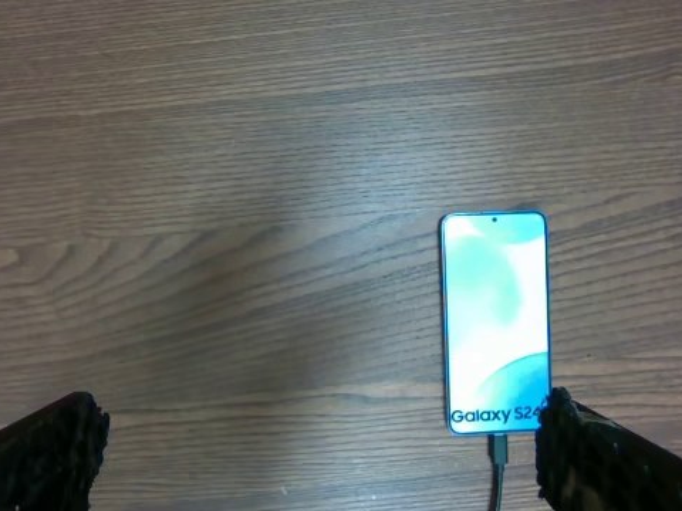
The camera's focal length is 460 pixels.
depth from camera for the surface at 441,254
[a] 142 mm [b] 217 mm [c] 93 mm [d] 331 mm
Answer: d
Does the surface at 539,196 lie beyond 800 mm of the camera?
[a] Yes [b] No
Answer: b
does the camera sit more than 540 mm from the surface at 378,418
[a] No [b] Yes
Answer: a
how far the surface at 378,418 from the surface at 441,254
[a] 126 mm [b] 86 mm [c] 186 mm
Answer: a
distance from camera to the surface at 564,202?
[a] 203 mm [b] 121 mm [c] 340 mm
Answer: c
